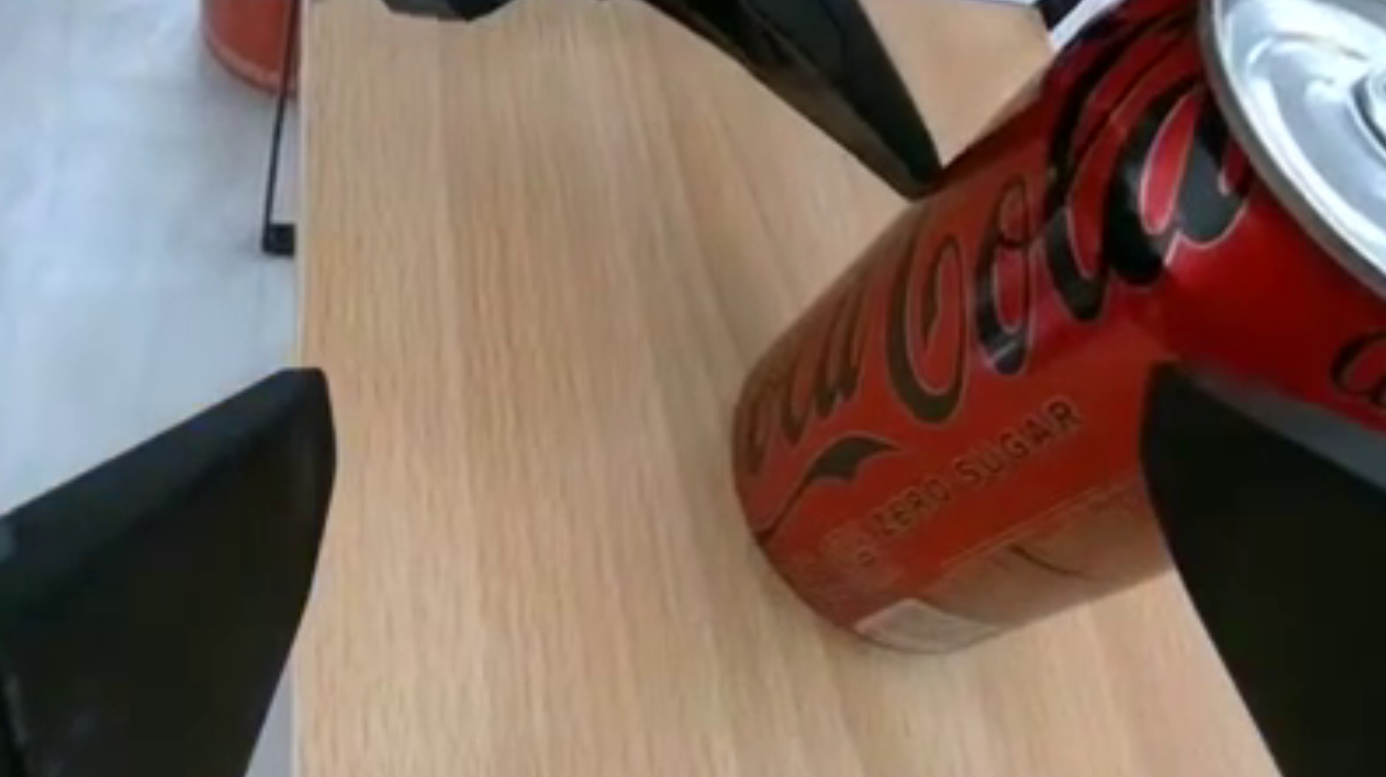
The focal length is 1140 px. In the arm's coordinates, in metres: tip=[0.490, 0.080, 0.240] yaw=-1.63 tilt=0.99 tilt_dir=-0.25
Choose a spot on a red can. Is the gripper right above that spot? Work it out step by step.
Red can: at (1051, 376)
Spot straight below the gripper: (535, 678)
Error right in the picture ≈ 0.050 m
Error up in the picture ≈ 0.023 m
Picture right, in the arm's axes = (cos(yaw), sin(yaw)) = (cos(-1.63), sin(-1.63)) = (-0.059, -0.998)
Picture up, in the arm's axes = (-sin(yaw), cos(yaw)) = (0.998, -0.059)
Move = error right · picture right + error up · picture up = 0.050 · (-0.059, -0.998) + 0.023 · (0.998, -0.059) = (0.020, -0.051) m
Goal = tip + move = (0.490, 0.080) + (0.020, -0.051) = (0.510, 0.029) m
Length of the move = √(0.020² + (-0.051)²) = 0.055 m
Lined up (within 0.02 m)? 0.055 ≥ 0.02, so no
